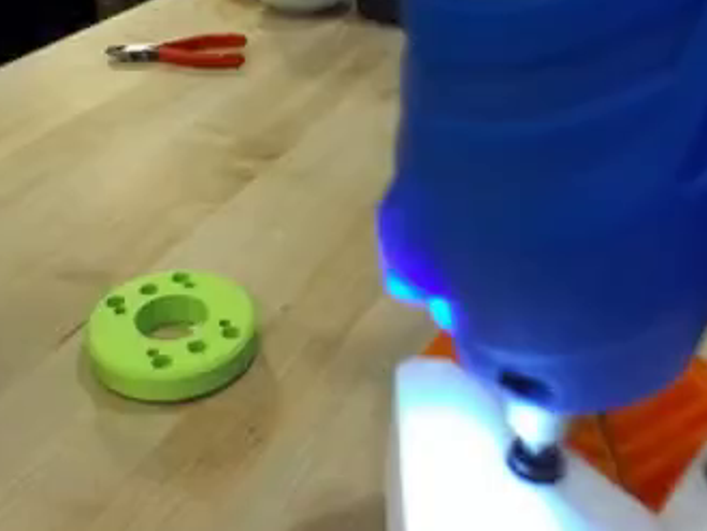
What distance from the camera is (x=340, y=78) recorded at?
729 millimetres

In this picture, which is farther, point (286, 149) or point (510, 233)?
point (286, 149)

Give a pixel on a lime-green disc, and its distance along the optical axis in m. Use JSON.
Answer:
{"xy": [172, 329], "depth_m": 0.429}

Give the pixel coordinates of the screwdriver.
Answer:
(534, 426)

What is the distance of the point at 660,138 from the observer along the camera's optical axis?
9.3cm

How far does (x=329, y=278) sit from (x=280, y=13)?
494 mm

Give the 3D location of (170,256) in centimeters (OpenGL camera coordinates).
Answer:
(-11.5, 0.5, -49.2)

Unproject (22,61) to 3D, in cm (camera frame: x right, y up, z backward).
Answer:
(-31.4, 19.4, -74.6)

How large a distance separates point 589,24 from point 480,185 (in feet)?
0.079

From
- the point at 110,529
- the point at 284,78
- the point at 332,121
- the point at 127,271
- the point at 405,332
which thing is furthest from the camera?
the point at 284,78

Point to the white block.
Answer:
[540, 517]

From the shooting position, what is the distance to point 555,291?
100 millimetres

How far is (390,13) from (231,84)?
22.9 cm

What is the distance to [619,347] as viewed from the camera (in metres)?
0.116

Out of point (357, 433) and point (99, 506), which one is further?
point (357, 433)

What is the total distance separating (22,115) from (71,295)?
26.4 cm

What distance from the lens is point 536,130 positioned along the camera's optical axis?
0.098 metres

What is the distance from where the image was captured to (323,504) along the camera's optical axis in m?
0.343

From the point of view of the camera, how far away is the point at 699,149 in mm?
94

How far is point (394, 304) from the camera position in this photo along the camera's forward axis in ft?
1.503
